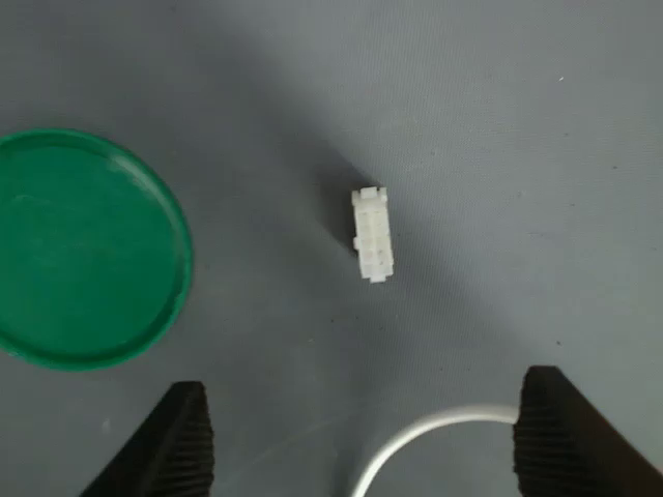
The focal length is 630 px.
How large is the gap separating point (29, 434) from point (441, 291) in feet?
0.523

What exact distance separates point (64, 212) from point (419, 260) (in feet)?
0.390

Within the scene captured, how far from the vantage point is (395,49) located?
0.198 meters

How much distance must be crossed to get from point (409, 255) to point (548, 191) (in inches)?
1.98

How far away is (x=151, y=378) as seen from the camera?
228 millimetres

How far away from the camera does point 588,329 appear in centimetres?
22.3

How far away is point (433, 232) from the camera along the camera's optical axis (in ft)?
0.701

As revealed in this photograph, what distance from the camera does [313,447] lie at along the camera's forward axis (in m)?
0.235

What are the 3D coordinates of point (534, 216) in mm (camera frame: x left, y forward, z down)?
(-67, 212, -11)

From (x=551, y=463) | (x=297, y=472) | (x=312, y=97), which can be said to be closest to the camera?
(x=551, y=463)

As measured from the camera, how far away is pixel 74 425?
0.764 ft

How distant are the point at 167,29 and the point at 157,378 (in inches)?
4.70

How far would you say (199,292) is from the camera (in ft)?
0.719

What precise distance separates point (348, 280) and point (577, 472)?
0.446 feet

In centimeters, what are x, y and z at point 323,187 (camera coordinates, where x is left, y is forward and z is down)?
(0.3, 21.0, -2.1)

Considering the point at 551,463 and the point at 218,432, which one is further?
the point at 218,432

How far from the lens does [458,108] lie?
0.666 feet

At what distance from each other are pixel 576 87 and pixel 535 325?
81 mm

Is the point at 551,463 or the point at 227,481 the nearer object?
the point at 551,463

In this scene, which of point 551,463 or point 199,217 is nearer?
point 551,463

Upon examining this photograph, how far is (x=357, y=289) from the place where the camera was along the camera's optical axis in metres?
0.219

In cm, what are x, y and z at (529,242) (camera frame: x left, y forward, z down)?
(-6.7, 21.5, -0.2)

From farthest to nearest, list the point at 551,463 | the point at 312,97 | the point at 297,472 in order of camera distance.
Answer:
the point at 297,472
the point at 312,97
the point at 551,463
